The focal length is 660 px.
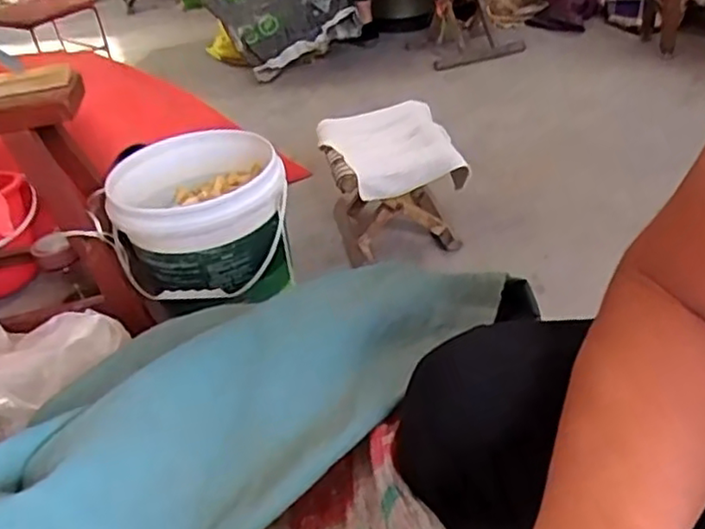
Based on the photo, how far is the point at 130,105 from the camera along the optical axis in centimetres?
144.0

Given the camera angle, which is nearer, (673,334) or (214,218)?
(673,334)

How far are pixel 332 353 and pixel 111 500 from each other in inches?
7.05

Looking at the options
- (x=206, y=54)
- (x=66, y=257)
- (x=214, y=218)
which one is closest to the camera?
(x=214, y=218)

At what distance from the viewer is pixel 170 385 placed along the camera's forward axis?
507 millimetres

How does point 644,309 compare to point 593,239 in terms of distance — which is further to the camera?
point 593,239

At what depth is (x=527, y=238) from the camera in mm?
1232

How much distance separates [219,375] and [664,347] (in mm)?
325

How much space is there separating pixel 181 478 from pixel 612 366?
0.997 ft

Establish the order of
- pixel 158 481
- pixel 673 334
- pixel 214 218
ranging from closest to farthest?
pixel 673 334, pixel 158 481, pixel 214 218

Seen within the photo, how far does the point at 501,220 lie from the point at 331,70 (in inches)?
37.99

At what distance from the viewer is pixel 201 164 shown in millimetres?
1153

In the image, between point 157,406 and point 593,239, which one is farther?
point 593,239

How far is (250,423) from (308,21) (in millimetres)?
1661

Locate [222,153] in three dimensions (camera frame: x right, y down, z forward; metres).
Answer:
(-0.222, -0.191, 1.161)

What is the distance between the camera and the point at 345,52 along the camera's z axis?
2.07 metres

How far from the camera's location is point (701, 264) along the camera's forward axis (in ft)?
1.03

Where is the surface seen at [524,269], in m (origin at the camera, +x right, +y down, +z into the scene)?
(0.303, 0.008, 1.148)

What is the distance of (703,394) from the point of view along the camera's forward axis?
0.30m

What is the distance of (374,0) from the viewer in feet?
7.11

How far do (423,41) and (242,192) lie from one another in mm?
1398

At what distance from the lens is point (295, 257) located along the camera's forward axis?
1243 mm

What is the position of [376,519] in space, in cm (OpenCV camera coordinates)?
(1.5, 16.0, 41.9)
